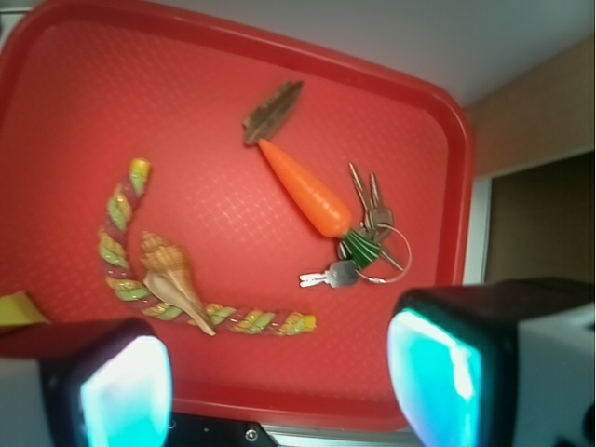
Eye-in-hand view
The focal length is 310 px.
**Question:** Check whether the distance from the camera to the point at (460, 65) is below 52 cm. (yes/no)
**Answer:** Yes.

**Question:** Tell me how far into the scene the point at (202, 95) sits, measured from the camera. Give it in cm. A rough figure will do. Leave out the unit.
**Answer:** 25

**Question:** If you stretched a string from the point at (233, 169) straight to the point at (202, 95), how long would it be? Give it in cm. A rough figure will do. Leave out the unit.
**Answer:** 7

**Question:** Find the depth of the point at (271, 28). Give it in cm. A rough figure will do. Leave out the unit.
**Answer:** 25

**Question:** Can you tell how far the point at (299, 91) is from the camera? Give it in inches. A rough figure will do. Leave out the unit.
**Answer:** 10

